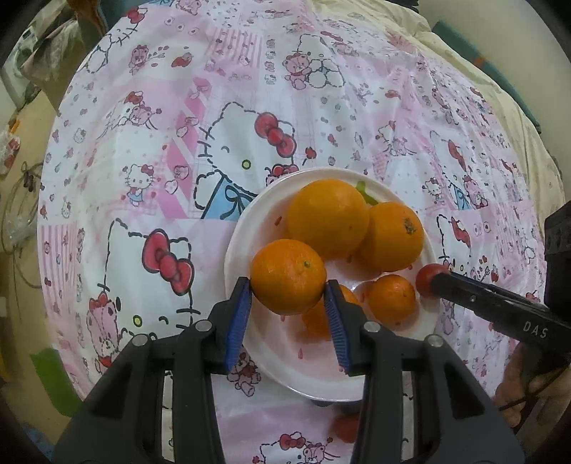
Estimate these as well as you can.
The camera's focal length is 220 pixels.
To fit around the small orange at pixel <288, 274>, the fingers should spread 4 cm.
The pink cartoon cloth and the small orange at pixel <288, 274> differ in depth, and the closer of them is the small orange.
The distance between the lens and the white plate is 14 cm.
